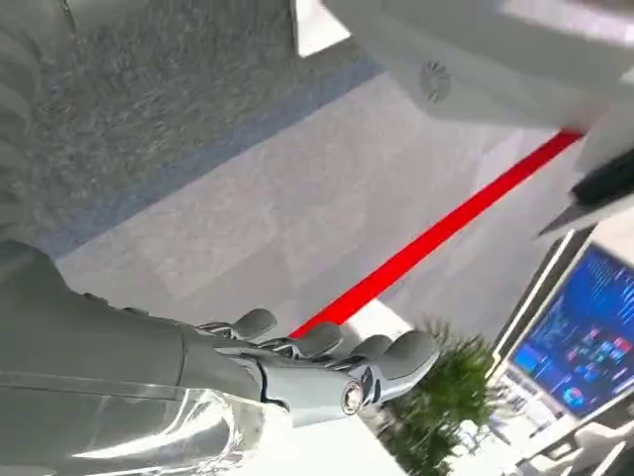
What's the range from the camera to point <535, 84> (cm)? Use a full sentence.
The range from the camera to point <535, 84> is 85.4 centimeters.

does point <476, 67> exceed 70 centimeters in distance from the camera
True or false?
True

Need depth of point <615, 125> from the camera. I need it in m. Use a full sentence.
Relative to the camera, point <615, 125> sits at a depth of 0.780 meters.

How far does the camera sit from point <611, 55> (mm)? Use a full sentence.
The range from the camera to point <611, 55> is 725 millimeters.

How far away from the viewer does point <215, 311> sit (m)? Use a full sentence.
Point <215, 311> sits 1.933 meters from the camera.

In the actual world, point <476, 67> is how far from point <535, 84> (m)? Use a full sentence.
Point <476, 67> and point <535, 84> sit about 0.139 meters from each other.

